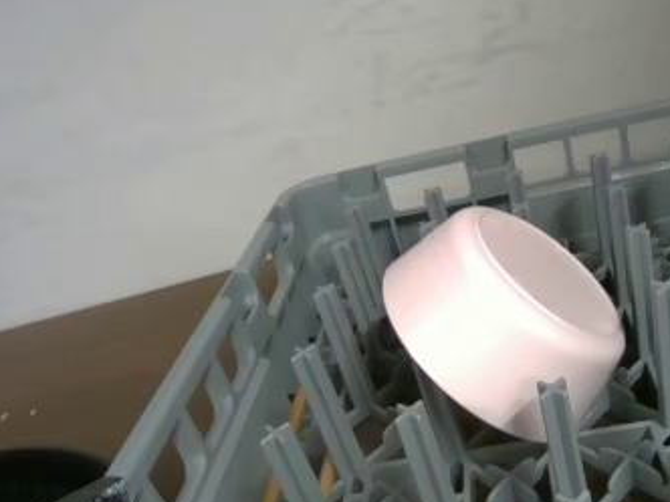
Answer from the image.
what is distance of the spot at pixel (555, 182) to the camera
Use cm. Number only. 46.1
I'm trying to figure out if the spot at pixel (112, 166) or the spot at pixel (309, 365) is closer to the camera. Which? spot at pixel (309, 365)
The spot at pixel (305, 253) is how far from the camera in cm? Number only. 48.7
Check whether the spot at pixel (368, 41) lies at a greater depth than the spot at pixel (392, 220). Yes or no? yes
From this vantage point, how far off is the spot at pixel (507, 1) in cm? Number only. 56.0
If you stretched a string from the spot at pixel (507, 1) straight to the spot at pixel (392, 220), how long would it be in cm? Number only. 23.3
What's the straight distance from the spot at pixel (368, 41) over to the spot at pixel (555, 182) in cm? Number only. 22.2
